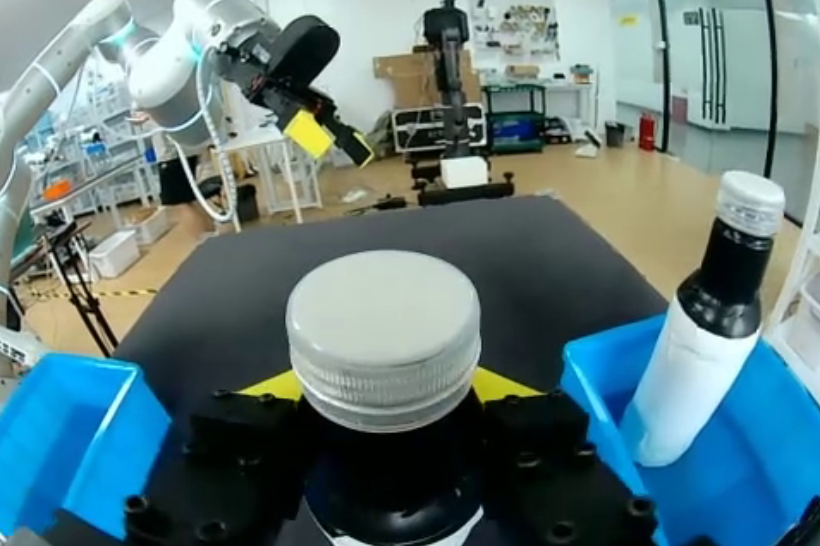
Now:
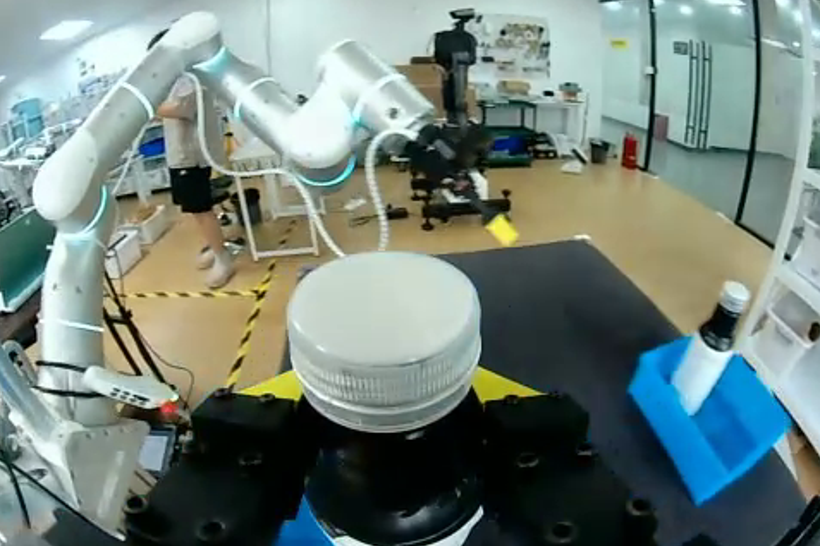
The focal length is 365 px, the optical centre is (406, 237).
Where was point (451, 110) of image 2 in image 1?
[445, 91]
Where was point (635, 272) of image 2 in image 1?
[651, 256]
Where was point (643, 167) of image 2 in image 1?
[662, 148]
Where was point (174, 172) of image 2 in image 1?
[159, 167]
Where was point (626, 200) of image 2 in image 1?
[643, 183]
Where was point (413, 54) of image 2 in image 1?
[414, 43]
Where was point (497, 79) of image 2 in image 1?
[505, 64]
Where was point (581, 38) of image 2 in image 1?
[590, 18]
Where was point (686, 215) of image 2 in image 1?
[708, 196]
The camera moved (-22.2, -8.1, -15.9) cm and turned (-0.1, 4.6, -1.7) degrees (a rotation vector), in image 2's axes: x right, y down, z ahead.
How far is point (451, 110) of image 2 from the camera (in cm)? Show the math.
Same point in image 1: (445, 91)
Lens distortion: too large to triangulate
Depth: about 251.0 cm
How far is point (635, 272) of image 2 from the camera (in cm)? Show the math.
Same point in image 1: (651, 256)
Lens distortion: too large to triangulate
Depth: about 200.3 cm
